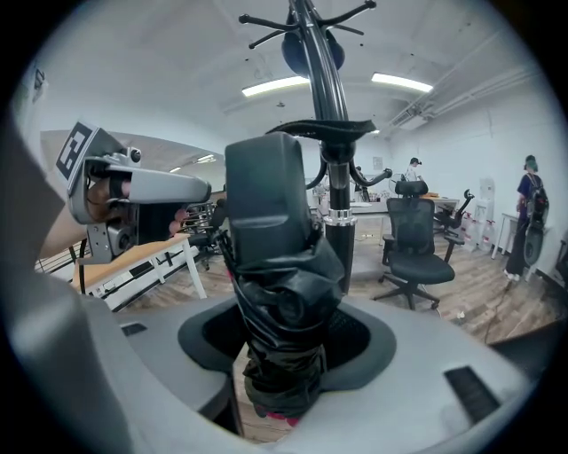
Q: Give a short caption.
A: Fisheye view of a black stand in a workspace
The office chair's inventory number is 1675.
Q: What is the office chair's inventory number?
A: 1675
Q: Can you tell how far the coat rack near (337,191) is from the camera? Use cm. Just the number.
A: 19
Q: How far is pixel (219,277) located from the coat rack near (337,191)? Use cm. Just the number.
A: 197
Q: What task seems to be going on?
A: A gripper seems to be handling a black item, perhaps a bag or garment, near a black coat stand.
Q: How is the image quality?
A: It is a bright but slightly soft fisheye image with dark corners and strong distortion.
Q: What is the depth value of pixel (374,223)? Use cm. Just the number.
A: 303
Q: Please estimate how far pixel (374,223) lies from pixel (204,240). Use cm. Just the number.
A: 374
